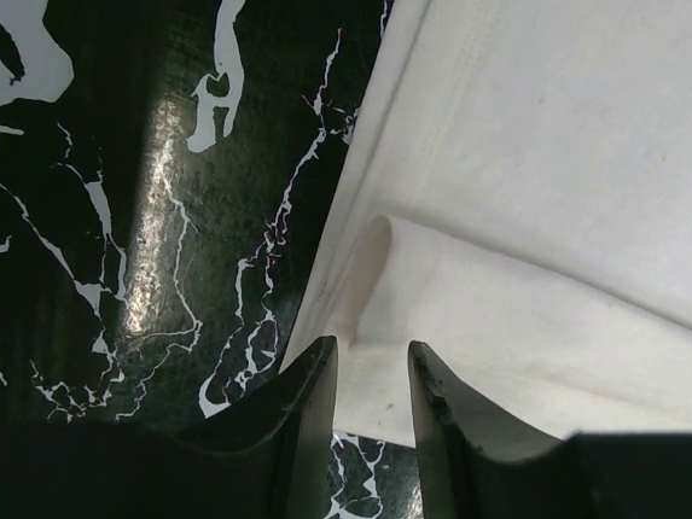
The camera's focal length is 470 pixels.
How far do I shift left or right to line up with the cloth near (x=563, y=171)? Answer: 6.8 centimeters to the right
how far forward must the claw go to be level with the cloth near (x=563, y=171) Answer: Roughly 6.2 centimeters
